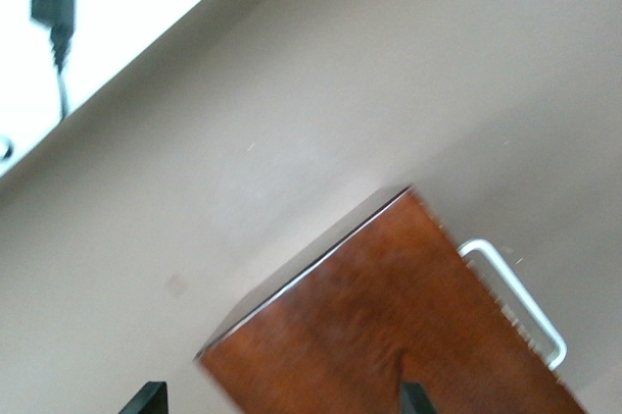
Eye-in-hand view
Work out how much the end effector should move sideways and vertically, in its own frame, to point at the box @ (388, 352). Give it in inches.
right 3.3 inches / down 2.2 inches
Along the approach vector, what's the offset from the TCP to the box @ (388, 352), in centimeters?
19.6 centimeters
